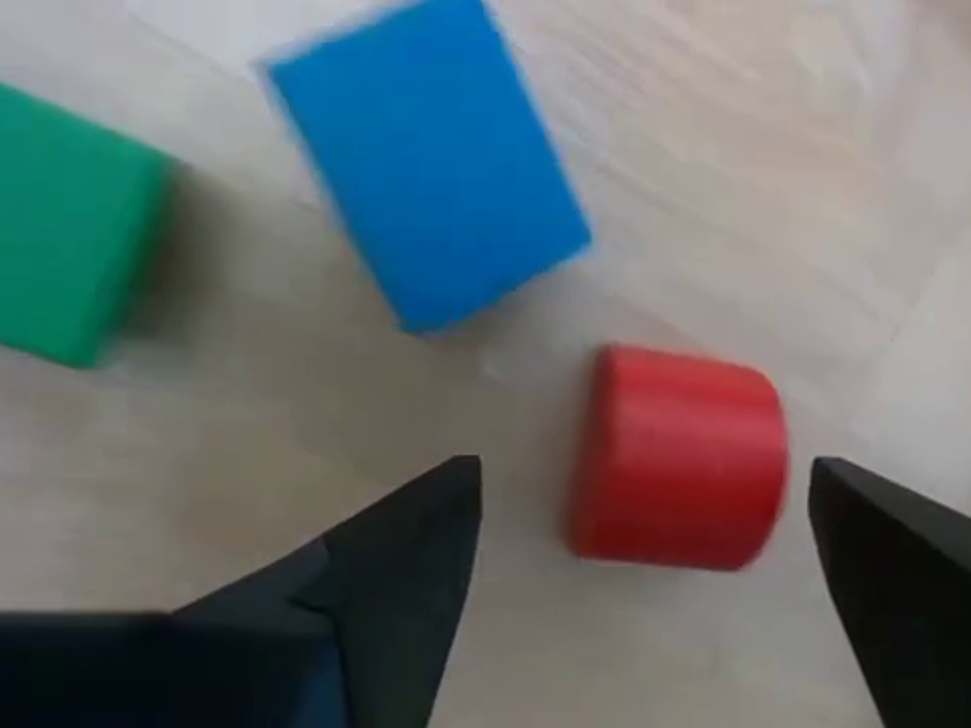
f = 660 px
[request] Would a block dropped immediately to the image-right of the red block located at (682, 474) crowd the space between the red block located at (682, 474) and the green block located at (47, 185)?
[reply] no
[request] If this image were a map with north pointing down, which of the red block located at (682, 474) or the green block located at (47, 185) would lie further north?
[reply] the red block
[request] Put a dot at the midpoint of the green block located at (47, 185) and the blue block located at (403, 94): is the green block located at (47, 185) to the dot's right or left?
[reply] left
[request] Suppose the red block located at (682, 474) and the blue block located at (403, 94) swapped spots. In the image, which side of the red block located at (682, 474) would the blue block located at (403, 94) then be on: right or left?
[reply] right
